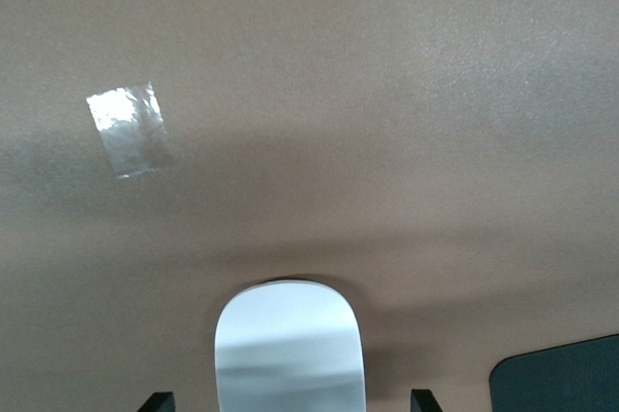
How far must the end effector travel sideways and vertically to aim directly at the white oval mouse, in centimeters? Just 0.1 cm left and 1.3 cm up.
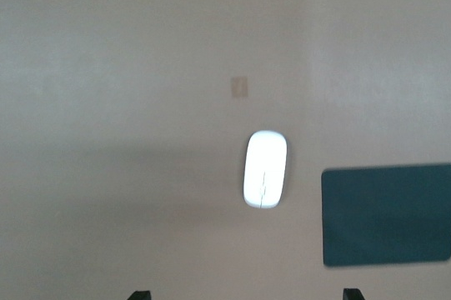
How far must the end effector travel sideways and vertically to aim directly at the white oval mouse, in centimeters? Just 0.8 cm right and 7.6 cm up.
